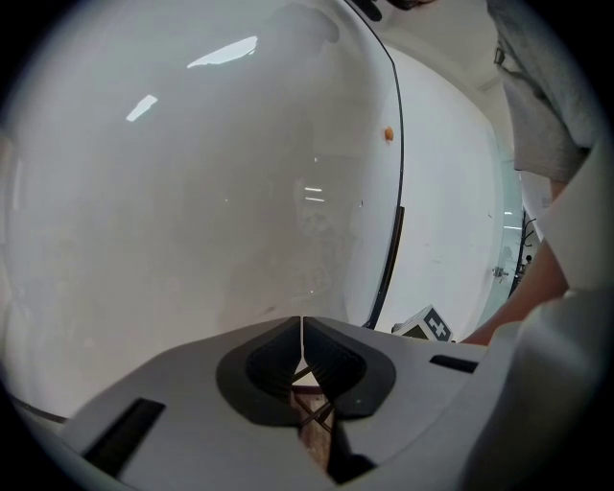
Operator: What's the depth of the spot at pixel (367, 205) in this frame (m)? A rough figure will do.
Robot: Approximately 0.21 m.
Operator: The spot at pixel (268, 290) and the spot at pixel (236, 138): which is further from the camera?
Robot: The spot at pixel (268, 290).
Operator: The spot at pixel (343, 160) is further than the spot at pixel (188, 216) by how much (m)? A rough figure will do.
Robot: Approximately 0.08 m.
